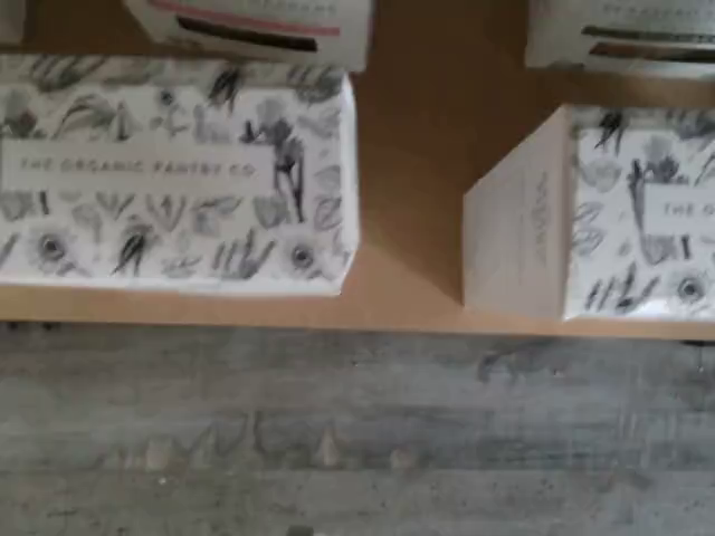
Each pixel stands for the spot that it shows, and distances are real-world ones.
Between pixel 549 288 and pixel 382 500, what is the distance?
27.3cm

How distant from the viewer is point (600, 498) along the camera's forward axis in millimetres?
449

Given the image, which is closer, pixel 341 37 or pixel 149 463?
pixel 341 37

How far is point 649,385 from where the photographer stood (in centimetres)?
45.5

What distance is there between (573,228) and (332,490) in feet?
0.98

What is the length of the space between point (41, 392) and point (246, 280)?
0.30m

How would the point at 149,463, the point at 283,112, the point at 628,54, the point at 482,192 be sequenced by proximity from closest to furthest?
1. the point at 283,112
2. the point at 482,192
3. the point at 628,54
4. the point at 149,463

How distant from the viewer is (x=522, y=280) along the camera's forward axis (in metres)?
0.24

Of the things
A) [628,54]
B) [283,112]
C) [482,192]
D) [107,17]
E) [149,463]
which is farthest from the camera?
[149,463]

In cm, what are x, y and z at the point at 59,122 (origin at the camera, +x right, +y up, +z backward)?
(-8.7, 4.5, -19.2)

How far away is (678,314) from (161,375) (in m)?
0.33

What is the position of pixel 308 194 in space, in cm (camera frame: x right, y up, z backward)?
(-1.7, 2.5, -19.3)

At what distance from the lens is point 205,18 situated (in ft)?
1.09

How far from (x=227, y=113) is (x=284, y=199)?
0.03m

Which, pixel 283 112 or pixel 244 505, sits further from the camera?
pixel 244 505

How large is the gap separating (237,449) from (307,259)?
278 mm

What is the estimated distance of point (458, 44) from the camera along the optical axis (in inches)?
15.06

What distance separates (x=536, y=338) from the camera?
45.4cm

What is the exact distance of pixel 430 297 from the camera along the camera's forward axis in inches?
14.98

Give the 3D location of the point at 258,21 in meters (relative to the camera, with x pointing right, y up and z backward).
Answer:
(-0.052, 0.124, -0.326)

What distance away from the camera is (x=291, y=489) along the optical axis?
43.9 cm

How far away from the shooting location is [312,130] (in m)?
0.19

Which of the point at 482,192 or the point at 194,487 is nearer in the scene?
the point at 482,192
